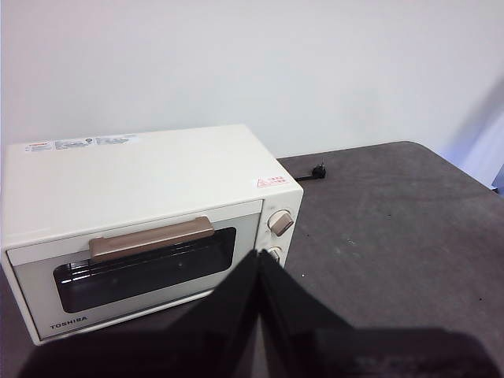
Taken left-right from the claw, the cream oven is located 0.15 meters left.
In the gripper's forward direction, the gap from the tips to the cream oven measures 0.25 meters.
